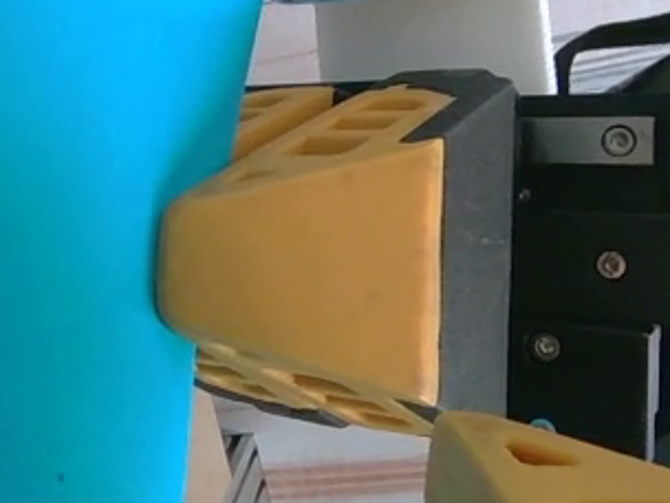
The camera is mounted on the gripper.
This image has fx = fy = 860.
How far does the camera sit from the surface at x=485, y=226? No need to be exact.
13 centimeters from the camera.
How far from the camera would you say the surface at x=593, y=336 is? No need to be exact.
Around 16 centimeters.
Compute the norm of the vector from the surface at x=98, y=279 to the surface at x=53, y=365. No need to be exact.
The distance is about 1 centimeter.
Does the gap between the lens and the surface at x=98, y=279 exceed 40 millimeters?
Yes.
